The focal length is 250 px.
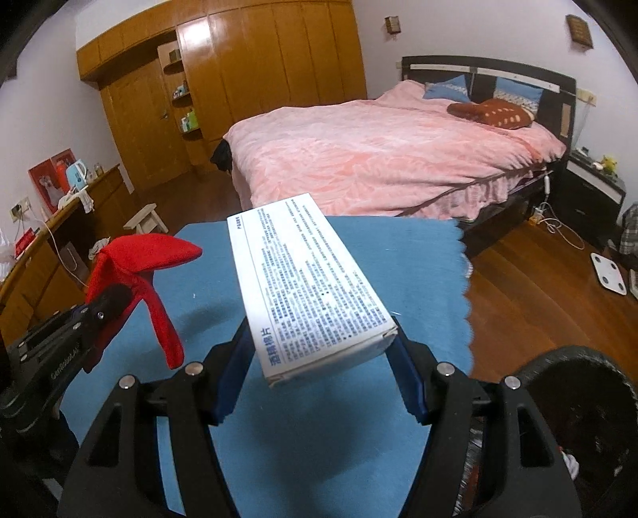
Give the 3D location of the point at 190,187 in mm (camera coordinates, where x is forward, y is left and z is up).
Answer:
(2385, 1463, 832)

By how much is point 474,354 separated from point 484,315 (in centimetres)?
17.2

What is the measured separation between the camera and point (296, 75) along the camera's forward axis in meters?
2.369

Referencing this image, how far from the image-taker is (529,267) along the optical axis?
84.0 centimetres

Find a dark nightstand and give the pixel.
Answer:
(593, 191)

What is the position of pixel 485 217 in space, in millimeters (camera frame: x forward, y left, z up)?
(785, -642, 172)

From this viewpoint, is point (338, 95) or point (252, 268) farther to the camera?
point (338, 95)

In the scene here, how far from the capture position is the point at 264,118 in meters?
1.437

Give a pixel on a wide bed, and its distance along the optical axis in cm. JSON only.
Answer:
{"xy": [382, 159], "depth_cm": 61.4}

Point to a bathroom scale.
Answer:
[607,273]

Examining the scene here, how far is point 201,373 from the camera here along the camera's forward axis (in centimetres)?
6.9

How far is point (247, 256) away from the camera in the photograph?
119 mm

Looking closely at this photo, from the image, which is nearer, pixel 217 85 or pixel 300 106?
pixel 217 85

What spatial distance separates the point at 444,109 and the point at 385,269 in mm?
1633

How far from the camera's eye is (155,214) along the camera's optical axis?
1.536 metres

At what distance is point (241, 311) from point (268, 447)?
0.180m

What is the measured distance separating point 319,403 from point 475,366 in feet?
2.247

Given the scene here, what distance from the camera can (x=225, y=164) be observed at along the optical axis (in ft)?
5.253

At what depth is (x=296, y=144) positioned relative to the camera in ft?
2.203

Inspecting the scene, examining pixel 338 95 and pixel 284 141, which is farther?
pixel 338 95
